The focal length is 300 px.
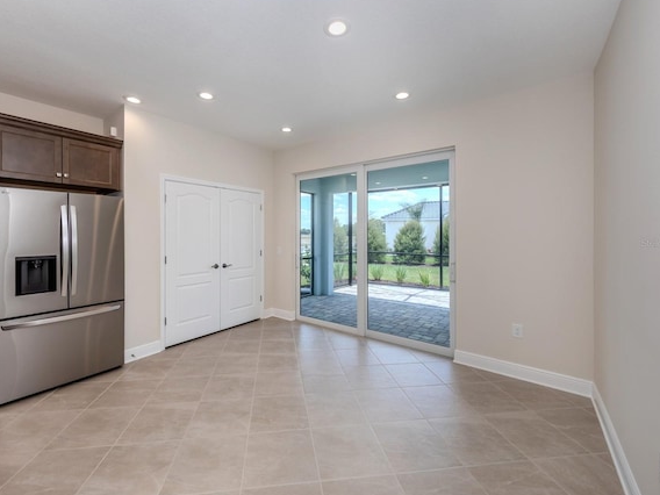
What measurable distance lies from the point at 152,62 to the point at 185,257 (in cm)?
226

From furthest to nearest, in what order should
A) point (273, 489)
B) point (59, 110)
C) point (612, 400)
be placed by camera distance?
point (59, 110) > point (612, 400) > point (273, 489)

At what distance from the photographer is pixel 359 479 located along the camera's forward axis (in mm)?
1766

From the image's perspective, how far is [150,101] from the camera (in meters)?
3.11

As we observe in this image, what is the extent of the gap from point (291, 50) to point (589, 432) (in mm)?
3489

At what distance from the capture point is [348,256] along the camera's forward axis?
15.1 feet

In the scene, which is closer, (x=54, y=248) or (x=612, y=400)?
(x=612, y=400)

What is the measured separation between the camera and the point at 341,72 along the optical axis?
103 inches

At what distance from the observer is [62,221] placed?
2653 mm

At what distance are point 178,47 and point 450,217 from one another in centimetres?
306

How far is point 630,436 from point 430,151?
289 cm

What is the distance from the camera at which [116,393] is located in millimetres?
2637

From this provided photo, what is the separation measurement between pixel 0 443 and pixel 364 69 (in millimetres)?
3834

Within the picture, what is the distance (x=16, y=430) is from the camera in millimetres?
2085

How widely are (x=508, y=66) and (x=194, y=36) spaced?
2.50 metres

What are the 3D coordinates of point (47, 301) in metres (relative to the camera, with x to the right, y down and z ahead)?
(-2.55, 0.48, 2.60)

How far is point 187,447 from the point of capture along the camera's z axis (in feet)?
6.47

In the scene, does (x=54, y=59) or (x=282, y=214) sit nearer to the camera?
(x=54, y=59)

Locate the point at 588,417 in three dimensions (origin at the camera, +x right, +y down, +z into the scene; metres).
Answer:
(1.93, 1.28, 2.43)

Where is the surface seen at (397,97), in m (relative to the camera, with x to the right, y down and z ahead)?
(0.68, -1.55, 3.14)

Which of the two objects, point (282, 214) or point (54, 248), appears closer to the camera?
point (54, 248)

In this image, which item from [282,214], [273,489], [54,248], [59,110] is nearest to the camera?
[273,489]

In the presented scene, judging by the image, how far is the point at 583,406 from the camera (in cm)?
260
